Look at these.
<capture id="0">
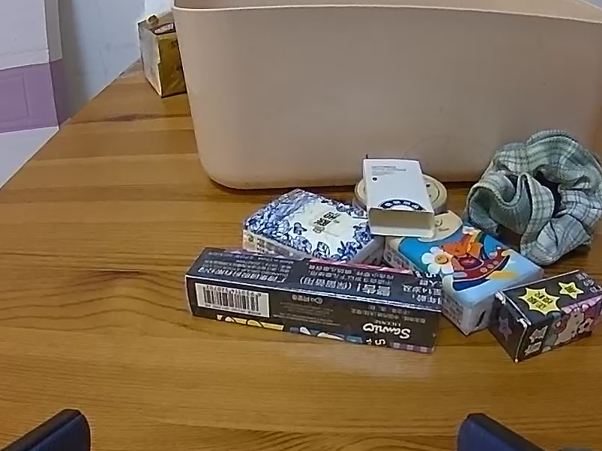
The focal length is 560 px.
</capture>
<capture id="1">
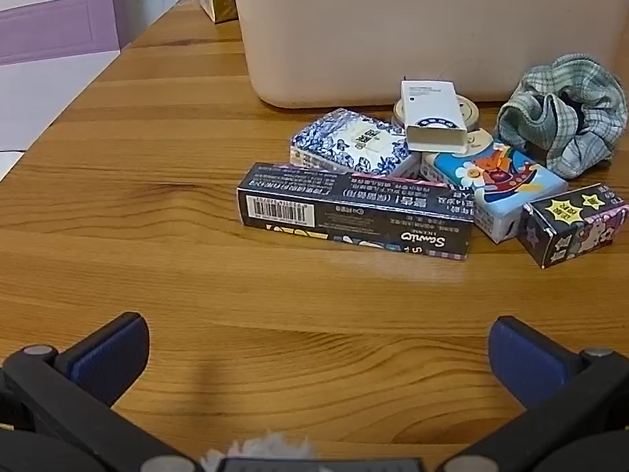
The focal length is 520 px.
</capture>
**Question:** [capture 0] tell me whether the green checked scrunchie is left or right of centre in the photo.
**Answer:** right

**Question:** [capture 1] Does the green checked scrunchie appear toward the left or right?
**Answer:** right

